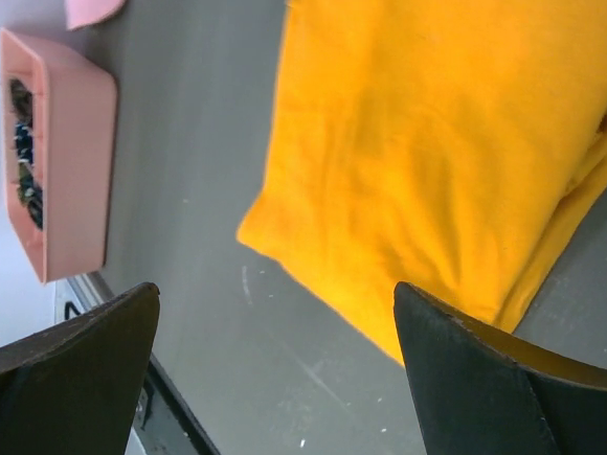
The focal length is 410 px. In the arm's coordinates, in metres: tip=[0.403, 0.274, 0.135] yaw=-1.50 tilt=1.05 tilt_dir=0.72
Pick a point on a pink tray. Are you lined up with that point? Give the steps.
Pink tray: at (72, 91)
Going straight down, the gripper lands at: (399, 262)
Error right in the picture: about -0.404 m
Error up in the picture: about 0.147 m
Picture right, in the arm's axes = (cos(yaw), sin(yaw)) = (cos(-1.50), sin(-1.50)) = (0.071, -0.997)
Picture up, in the arm's axes = (-sin(yaw), cos(yaw)) = (0.997, 0.071)
Move = error right * picture right + error up * picture up = -0.404 * (0.071, -0.997) + 0.147 * (0.997, 0.071) = (0.118, 0.413) m
Target = tip + move = (0.403, 0.274) + (0.118, 0.413) = (0.521, 0.687) m
Distance to move = sqrt(0.118^2 + 0.413^2) = 0.430 m
Lined up (within 0.02 m)? 0.430 >= 0.02, so no
